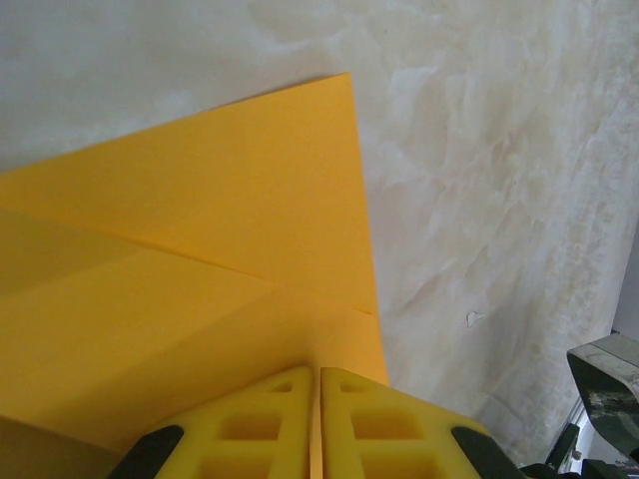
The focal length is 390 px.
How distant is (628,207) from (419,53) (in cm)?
41.2

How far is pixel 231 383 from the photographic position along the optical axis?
77 millimetres

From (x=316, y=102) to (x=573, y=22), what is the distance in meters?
0.164

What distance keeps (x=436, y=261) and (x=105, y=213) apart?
4.05 inches

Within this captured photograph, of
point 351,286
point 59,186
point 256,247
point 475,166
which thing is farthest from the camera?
point 475,166

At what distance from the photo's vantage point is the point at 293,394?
7.6cm

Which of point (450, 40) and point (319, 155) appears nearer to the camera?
point (319, 155)

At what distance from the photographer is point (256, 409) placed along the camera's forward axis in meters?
0.071

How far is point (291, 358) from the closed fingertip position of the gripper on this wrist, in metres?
0.012

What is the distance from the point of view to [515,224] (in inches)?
6.85

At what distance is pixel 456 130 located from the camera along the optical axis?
0.394ft

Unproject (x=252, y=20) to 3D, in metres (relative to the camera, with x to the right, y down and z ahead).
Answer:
(-0.010, -0.037, 0.065)

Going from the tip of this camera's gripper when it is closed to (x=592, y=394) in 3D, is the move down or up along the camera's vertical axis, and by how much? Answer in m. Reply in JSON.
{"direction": "down", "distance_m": 0.032}

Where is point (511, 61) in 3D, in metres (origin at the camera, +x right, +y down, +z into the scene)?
(0.070, -0.064, 0.137)

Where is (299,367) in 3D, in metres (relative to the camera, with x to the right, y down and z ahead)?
(-0.003, 0.028, 0.088)

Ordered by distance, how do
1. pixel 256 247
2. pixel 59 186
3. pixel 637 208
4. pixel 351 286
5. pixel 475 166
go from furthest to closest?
pixel 637 208
pixel 475 166
pixel 351 286
pixel 256 247
pixel 59 186

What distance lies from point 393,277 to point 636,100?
0.319m

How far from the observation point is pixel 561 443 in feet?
1.304

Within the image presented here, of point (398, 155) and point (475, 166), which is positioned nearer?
point (398, 155)

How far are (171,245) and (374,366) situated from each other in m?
0.074

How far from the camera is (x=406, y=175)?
0.350ft

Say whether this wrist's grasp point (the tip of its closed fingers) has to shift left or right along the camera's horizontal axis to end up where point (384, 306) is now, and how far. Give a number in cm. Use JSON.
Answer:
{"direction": "right", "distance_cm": 2.0}

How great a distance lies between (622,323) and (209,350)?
0.670 m

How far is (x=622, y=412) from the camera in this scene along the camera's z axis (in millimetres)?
157

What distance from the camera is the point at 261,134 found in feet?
0.231

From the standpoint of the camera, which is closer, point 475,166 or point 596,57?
point 475,166

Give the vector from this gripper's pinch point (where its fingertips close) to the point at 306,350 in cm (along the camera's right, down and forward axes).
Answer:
(-0.2, -0.9, -0.3)
